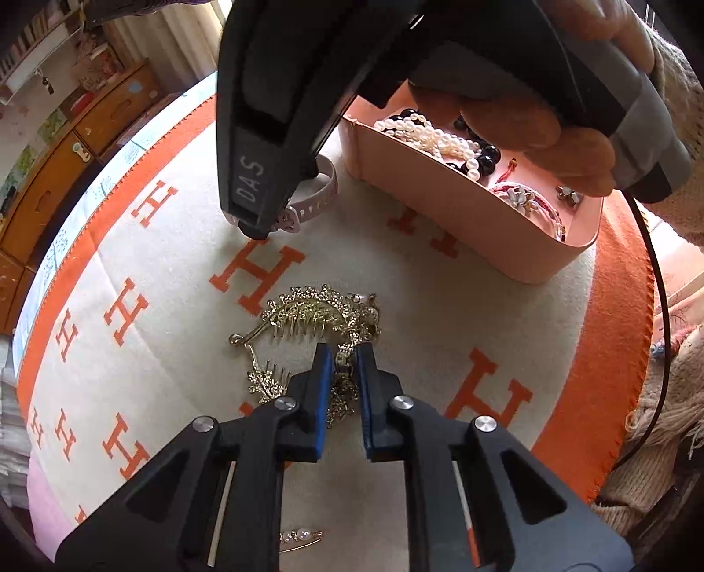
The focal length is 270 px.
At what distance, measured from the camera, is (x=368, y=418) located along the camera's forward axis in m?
0.074

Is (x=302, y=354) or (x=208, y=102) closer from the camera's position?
(x=302, y=354)

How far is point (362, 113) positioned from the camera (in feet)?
0.556

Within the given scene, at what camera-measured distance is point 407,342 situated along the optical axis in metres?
0.131

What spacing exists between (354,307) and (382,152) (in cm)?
8.7

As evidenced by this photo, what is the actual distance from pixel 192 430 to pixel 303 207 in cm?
12.4

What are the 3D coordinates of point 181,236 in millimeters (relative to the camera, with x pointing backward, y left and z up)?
(-178, 125, 30)

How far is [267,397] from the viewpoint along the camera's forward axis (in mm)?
125

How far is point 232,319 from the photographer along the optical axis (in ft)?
0.480

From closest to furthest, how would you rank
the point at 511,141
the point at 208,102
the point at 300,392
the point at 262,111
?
the point at 262,111 < the point at 511,141 < the point at 300,392 < the point at 208,102

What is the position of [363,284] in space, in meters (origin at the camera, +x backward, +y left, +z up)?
(-0.146, -0.010, -0.004)

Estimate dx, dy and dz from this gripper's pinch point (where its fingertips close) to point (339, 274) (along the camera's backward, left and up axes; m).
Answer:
(-0.019, 0.003, 0.035)

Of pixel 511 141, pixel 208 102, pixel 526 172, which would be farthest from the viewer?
pixel 208 102

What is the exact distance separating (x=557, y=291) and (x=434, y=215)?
9.3 cm

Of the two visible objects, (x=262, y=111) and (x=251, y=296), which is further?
(x=251, y=296)

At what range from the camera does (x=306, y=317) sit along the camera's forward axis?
141 mm

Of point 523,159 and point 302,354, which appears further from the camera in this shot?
point 523,159

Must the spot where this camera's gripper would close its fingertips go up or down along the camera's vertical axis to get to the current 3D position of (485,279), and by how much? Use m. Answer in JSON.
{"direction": "up", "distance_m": 0.033}

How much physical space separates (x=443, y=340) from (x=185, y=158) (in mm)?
279

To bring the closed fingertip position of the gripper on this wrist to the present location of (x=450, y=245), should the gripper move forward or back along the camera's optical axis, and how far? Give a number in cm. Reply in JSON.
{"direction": "forward", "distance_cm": 1.9}

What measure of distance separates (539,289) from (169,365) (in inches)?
9.15

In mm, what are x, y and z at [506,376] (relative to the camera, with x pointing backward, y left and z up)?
(-116, -84, -53)

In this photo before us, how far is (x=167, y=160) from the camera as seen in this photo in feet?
0.749

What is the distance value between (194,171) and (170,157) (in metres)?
0.063

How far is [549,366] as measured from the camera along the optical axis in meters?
0.112

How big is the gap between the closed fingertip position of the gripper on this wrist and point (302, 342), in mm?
23

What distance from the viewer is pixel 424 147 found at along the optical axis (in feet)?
0.547
